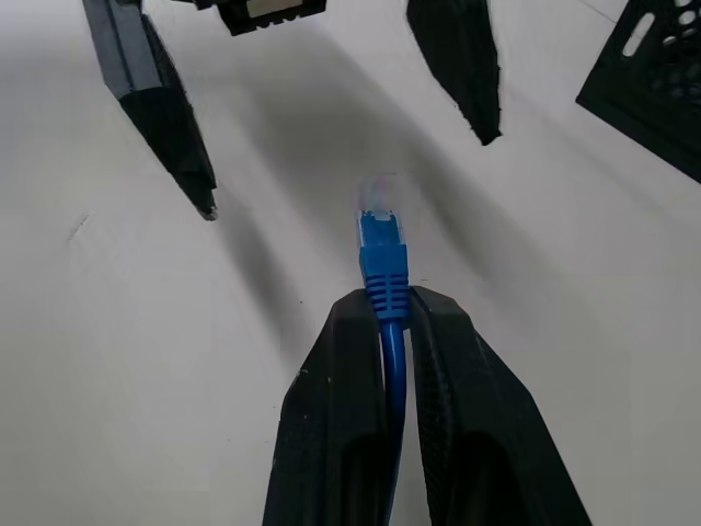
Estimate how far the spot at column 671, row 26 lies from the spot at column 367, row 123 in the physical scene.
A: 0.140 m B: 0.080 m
A

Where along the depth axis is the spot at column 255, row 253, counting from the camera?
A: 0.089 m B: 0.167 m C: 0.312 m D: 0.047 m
B

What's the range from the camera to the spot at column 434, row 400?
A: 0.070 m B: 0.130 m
A

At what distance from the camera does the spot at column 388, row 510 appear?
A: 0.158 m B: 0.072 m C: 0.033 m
B

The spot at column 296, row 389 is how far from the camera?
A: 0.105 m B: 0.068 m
B

